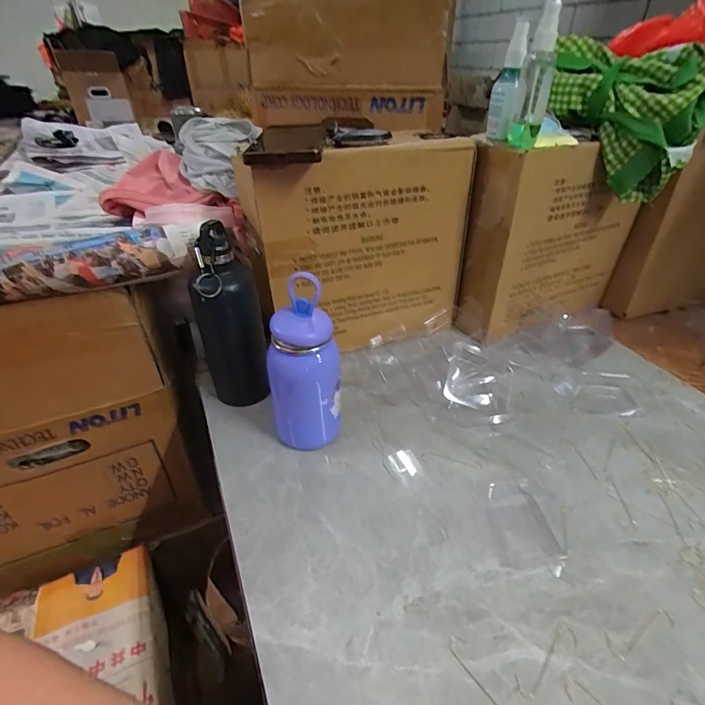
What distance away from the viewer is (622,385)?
0.536m

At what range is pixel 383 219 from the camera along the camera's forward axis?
1.681ft

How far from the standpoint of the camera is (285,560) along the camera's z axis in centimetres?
36.1

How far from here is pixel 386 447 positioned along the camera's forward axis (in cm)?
45.5

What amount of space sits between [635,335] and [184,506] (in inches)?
32.24

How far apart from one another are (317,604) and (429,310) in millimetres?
421

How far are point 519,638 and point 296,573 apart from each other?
183 mm

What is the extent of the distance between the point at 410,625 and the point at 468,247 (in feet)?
1.532

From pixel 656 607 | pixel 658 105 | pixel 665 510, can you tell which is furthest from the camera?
pixel 658 105

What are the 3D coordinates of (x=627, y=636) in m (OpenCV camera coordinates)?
(0.212, 0.219, 0.305)

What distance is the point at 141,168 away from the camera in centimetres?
61.6

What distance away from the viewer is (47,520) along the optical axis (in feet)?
2.002

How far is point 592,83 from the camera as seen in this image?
1.621ft

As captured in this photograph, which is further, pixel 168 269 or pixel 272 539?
pixel 168 269

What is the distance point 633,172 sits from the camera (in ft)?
1.645

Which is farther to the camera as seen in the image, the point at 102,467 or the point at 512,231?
the point at 102,467

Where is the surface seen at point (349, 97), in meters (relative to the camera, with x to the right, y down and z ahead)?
(-0.003, -0.412, 0.659)

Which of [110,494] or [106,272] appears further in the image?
[110,494]

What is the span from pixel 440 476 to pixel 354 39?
62.2 centimetres

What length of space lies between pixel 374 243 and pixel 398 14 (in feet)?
1.275

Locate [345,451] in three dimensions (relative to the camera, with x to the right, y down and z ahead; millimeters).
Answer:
(-7, 111, 454)

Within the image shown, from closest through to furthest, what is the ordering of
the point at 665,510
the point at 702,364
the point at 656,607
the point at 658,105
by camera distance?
the point at 656,607
the point at 665,510
the point at 658,105
the point at 702,364

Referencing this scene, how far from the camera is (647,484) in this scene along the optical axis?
41.3cm
